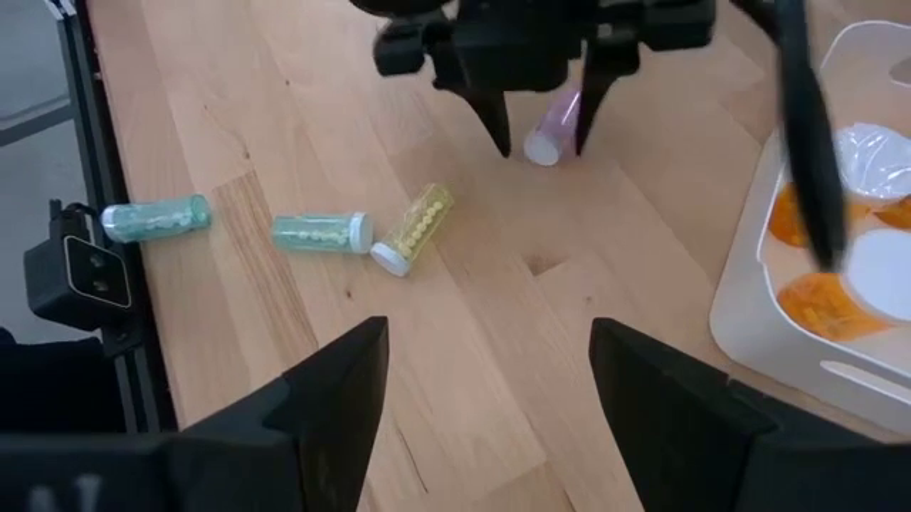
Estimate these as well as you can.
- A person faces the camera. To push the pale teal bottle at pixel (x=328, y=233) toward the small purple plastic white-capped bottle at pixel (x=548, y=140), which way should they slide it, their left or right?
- left
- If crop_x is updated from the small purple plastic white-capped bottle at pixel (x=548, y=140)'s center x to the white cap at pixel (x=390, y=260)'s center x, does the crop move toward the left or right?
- left
